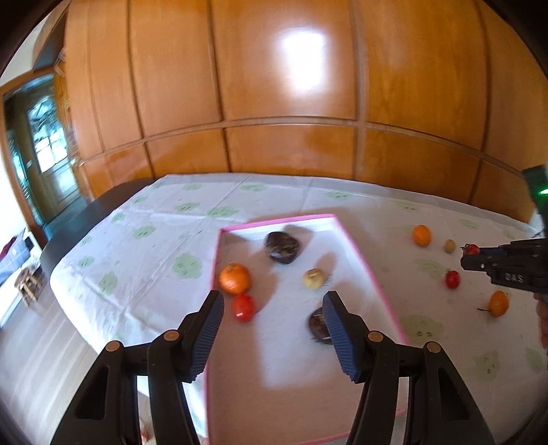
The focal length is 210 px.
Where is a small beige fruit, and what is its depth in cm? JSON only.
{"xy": [312, 278], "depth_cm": 24.5}
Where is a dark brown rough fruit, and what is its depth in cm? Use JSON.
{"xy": [280, 246], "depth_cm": 28.7}
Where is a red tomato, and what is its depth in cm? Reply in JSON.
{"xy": [242, 305], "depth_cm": 22.0}
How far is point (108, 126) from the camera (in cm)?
65.1
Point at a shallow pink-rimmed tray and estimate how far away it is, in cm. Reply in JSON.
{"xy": [278, 386], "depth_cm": 16.4}
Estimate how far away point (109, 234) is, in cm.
41.8
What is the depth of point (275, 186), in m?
0.509
